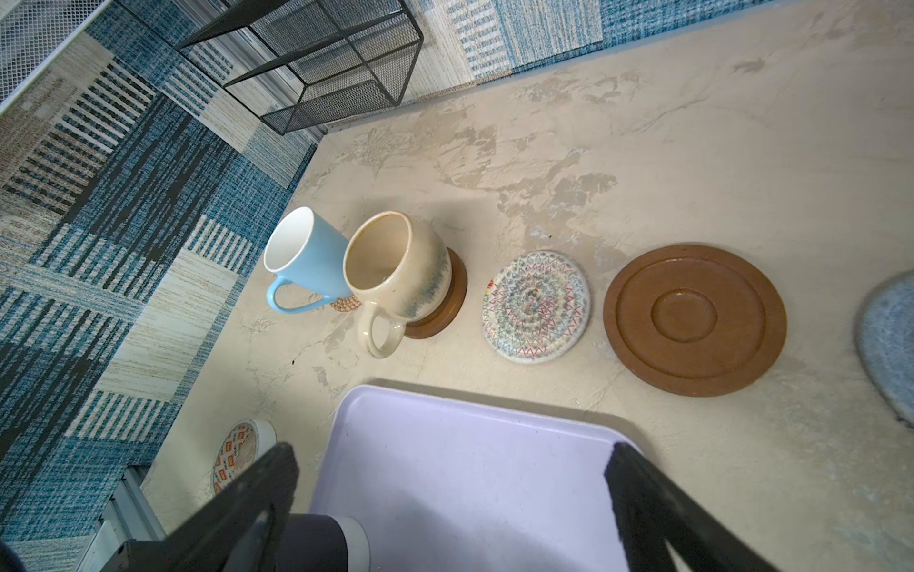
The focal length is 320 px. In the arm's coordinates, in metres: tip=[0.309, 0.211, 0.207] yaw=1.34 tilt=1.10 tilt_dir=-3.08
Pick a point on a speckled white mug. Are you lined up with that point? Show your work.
Speckled white mug: pixel (404, 265)
Going straight down, the gripper lands at: (580, 486)
Gap right in the picture ≈ -0.103 m
Gap up in the picture ≈ 0.159 m
Picture right, in the arm's axes = (cos(yaw), sin(yaw)) = (cos(1.34), sin(1.34)) = (0.229, 0.973)
Picture up, in the arm's axes = (-sin(yaw), cos(yaw)) = (-0.973, 0.229)
Move = gap right × picture right + gap up × picture up = -0.103 × (0.229, 0.973) + 0.159 × (-0.973, 0.229) = (-0.178, -0.064) m
Goal = tip + move = (0.309, 0.211) + (-0.178, -0.064) = (0.131, 0.147) m
Length of the move = √((-0.178)² + (-0.064)²) = 0.189 m
Lined up (within 0.02 m)? 0.189 ≥ 0.02, so no
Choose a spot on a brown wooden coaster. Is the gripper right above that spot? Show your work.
Brown wooden coaster: pixel (693, 308)
Going straight down, the gripper lands at: (580, 486)
Gap right in the picture ≈ 0.105 m
Gap up in the picture ≈ 0.108 m
Picture right, in the arm's axes = (cos(yaw), sin(yaw)) = (cos(1.34), sin(1.34)) = (0.229, 0.973)
Picture up, in the arm's axes = (-sin(yaw), cos(yaw)) = (-0.973, 0.229)
Move = gap right × picture right + gap up × picture up = 0.105 × (0.229, 0.973) + 0.108 × (-0.973, 0.229) = (-0.081, 0.127) m
Goal = tip + move = (0.309, 0.211) + (-0.081, 0.127) = (0.228, 0.338) m
Length of the move = √((-0.081)² + 0.127²) = 0.151 m
Lined up (within 0.02 m)? 0.151 ≥ 0.02, so no
